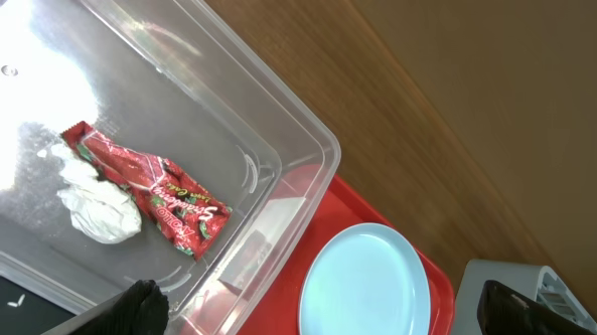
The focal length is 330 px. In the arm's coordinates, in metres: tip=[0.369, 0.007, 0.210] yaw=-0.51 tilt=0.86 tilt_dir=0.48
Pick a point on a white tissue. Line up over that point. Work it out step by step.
White tissue: at (106, 216)
Going straight down, the gripper lands at: (180, 270)
Offset right in the picture ≈ -0.058 m
Offset up in the picture ≈ 0.038 m
Picture right, in the arm's axes = (cos(yaw), sin(yaw)) = (cos(-0.51), sin(-0.51)) = (0.873, -0.488)
Picture up, in the arm's axes = (-sin(yaw), cos(yaw)) = (0.488, 0.873)
Move = offset right × picture right + offset up × picture up = -0.058 × (0.873, -0.488) + 0.038 × (0.488, 0.873) = (-0.032, 0.061) m
New position = tip + move = (0.369, 0.007) + (-0.032, 0.061) = (0.337, 0.068) m
Distance to move = √((-0.032)² + 0.061²) = 0.069 m
Lined up already (within 0.02 m)? 0.069 ≥ 0.02, so no
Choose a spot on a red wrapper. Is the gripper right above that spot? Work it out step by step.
Red wrapper: at (173, 200)
Going straight down, the gripper lands at: (180, 270)
Offset right in the picture ≈ -0.013 m
Offset up in the picture ≈ 0.057 m
Picture right, in the arm's axes = (cos(yaw), sin(yaw)) = (cos(-0.51), sin(-0.51)) = (0.873, -0.488)
Picture up, in the arm's axes = (-sin(yaw), cos(yaw)) = (0.488, 0.873)
Move = offset right × picture right + offset up × picture up = -0.013 × (0.873, -0.488) + 0.057 × (0.488, 0.873) = (0.016, 0.056) m
New position = tip + move = (0.369, 0.007) + (0.016, 0.056) = (0.385, 0.063) m
Distance to move = √(0.016² + 0.056²) = 0.058 m
Lined up (within 0.02 m)? 0.058 ≥ 0.02, so no
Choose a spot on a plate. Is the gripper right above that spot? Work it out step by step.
Plate: at (363, 318)
Going straight down, the gripper lands at: (180, 270)
Offset right in the picture ≈ 0.201 m
Offset up in the picture ≈ -0.052 m
Picture right, in the arm's axes = (cos(yaw), sin(yaw)) = (cos(-0.51), sin(-0.51)) = (0.873, -0.488)
Picture up, in the arm's axes = (-sin(yaw), cos(yaw)) = (0.488, 0.873)
Move = offset right × picture right + offset up × picture up = 0.201 × (0.873, -0.488) + (-0.052) × (0.488, 0.873) = (0.150, -0.143) m
New position = tip + move = (0.369, 0.007) + (0.150, -0.143) = (0.519, -0.136) m
Distance to move = √(0.150² + (-0.143)²) = 0.207 m
Lined up (within 0.02 m)? 0.207 ≥ 0.02, so no
